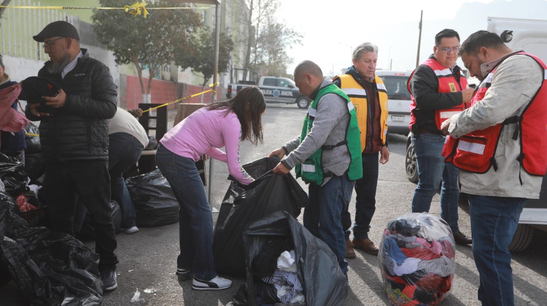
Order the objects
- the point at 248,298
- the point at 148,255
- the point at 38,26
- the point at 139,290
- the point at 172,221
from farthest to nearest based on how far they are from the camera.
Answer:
the point at 38,26 → the point at 172,221 → the point at 148,255 → the point at 139,290 → the point at 248,298

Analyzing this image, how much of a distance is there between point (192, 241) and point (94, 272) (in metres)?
0.72

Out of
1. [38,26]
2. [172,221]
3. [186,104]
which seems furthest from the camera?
[38,26]

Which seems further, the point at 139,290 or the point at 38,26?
the point at 38,26

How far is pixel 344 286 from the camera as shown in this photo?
288 centimetres

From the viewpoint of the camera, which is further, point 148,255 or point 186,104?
point 186,104

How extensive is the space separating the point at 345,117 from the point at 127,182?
9.01ft

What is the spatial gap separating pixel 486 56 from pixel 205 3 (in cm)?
382

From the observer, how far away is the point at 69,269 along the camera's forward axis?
2930 millimetres

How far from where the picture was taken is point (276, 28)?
136 feet

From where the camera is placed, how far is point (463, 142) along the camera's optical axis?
262 centimetres

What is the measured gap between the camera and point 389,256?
10.0ft

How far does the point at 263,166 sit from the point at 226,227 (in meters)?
0.54

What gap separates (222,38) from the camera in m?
25.7

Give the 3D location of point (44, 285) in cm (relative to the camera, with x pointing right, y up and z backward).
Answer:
(-141, -81, -276)

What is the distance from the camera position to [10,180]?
400 cm

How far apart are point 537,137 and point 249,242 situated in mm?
1757

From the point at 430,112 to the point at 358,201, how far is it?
100 cm

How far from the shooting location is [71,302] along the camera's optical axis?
2771mm

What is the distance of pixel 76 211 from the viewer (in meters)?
3.60

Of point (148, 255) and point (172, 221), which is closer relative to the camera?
point (148, 255)

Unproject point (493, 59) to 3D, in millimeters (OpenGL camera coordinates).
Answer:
(1256, 534, -2564)

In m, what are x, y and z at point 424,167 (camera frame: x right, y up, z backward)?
(1.31, -0.12, -3.91)
